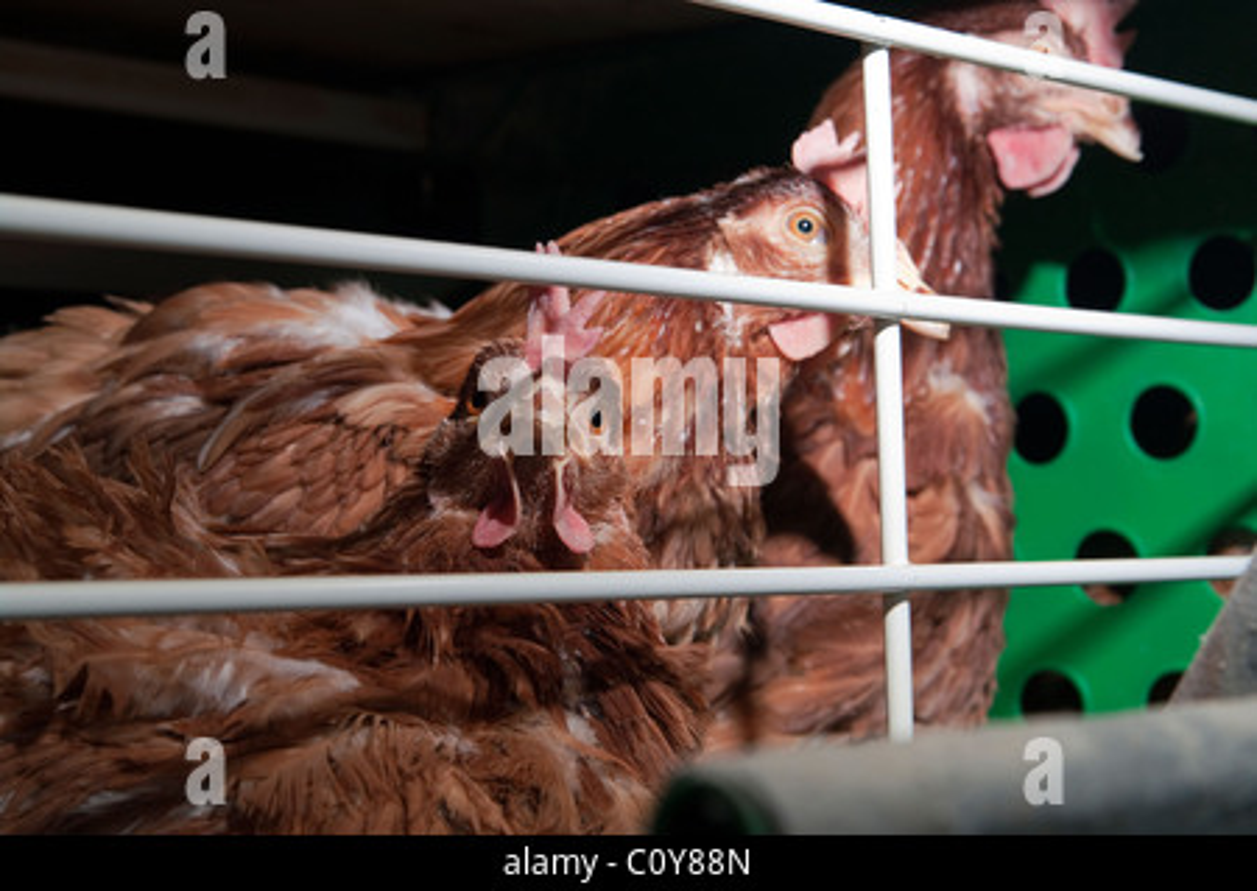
the white metal bar seen at (886,386) z distance from camera: 57.7 cm.
